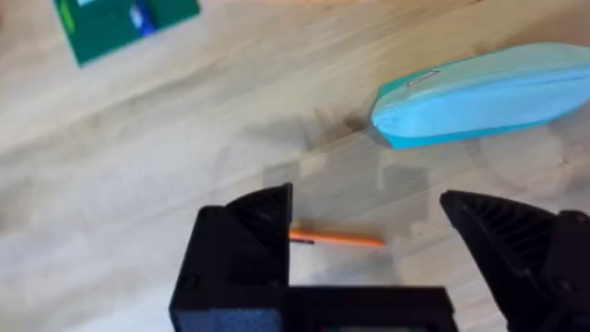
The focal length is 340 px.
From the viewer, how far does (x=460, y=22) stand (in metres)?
0.39

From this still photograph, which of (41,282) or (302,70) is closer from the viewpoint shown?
(302,70)

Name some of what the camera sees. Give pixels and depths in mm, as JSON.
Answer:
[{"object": "bag", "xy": [484, 94], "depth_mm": 302}]

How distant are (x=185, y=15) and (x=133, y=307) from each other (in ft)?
1.19

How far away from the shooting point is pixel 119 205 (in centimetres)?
41.5

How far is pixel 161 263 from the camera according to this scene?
0.41 meters

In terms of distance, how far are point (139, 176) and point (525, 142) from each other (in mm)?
460

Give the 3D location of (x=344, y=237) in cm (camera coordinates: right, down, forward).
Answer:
(6.2, 8.1, 39.9)

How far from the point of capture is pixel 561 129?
388 millimetres

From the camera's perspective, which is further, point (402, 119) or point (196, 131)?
point (196, 131)

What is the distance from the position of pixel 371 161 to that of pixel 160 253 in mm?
279

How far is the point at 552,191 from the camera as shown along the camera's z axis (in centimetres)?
39.0

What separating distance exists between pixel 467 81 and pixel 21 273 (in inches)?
21.86

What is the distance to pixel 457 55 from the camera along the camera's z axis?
0.39m

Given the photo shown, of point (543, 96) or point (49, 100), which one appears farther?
point (49, 100)

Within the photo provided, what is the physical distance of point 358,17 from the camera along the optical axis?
0.39m

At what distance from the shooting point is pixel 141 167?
1.350 ft

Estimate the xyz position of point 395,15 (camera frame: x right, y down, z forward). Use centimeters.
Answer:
(11.9, -17.9, 39.1)
